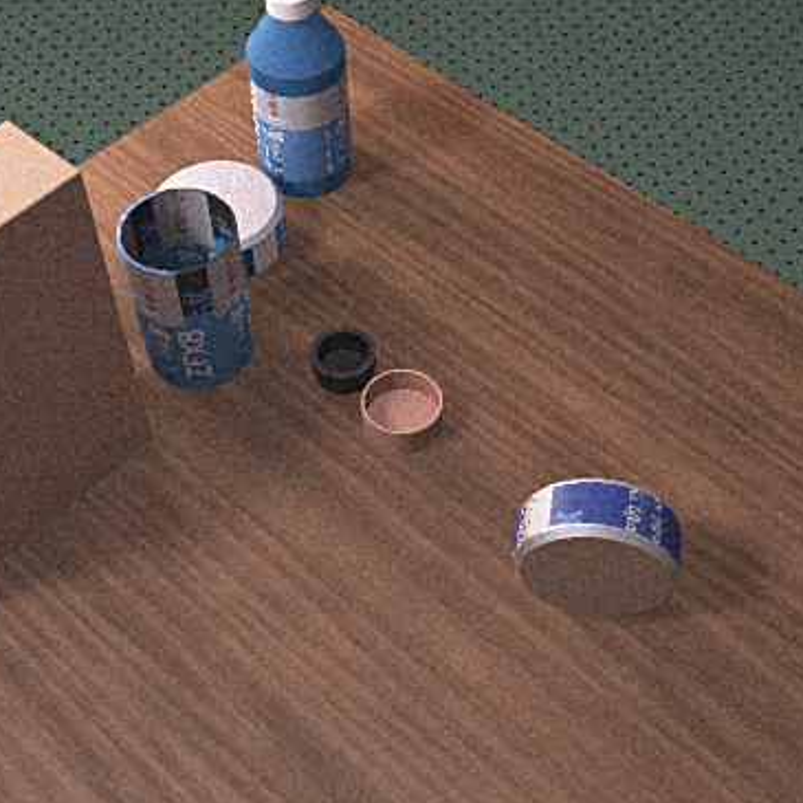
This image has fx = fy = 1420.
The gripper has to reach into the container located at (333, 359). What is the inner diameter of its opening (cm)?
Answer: approximately 3.2 centimeters
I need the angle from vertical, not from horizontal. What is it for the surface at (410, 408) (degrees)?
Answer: approximately 90°
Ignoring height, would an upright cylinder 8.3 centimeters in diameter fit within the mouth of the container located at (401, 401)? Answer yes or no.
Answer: no
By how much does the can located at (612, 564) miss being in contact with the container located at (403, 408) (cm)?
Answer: approximately 9.2 centimeters
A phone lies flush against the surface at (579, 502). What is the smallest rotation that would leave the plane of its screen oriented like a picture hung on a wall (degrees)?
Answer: approximately 73°
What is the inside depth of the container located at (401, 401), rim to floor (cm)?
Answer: approximately 1.7 centimeters
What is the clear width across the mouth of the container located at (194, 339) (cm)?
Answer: approximately 6.3 centimeters
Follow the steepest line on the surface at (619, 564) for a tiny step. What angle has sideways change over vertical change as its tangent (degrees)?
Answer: approximately 0°
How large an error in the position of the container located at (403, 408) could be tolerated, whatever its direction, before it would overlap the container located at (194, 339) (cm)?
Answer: approximately 8.0 centimeters
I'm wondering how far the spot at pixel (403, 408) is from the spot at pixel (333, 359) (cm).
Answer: approximately 5.7 centimeters
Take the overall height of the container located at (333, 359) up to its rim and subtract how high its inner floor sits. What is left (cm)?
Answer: approximately 1.5 centimeters
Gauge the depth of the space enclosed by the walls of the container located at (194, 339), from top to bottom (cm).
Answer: approximately 10.0 centimeters
